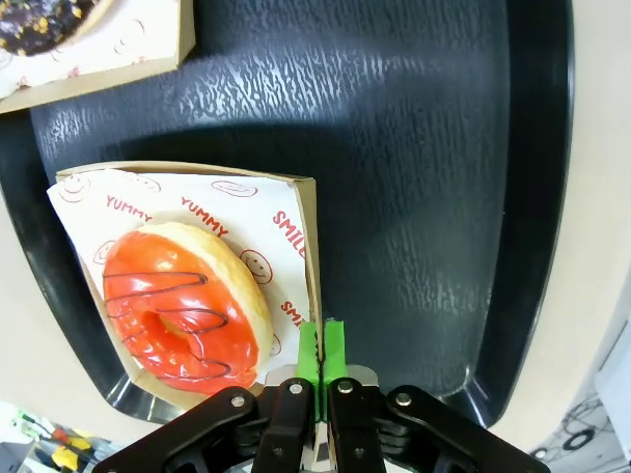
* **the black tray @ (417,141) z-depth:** 15.8 cm
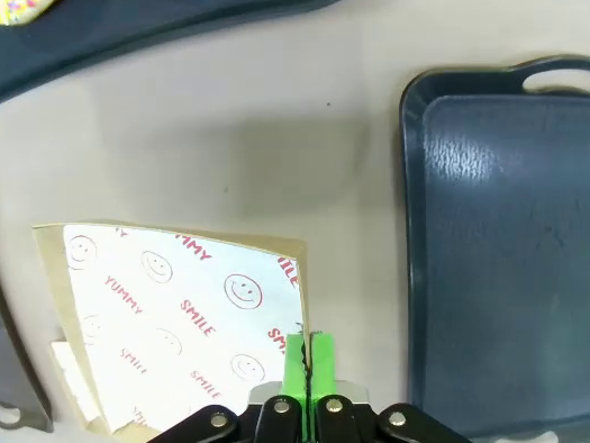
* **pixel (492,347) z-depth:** 33.8 cm
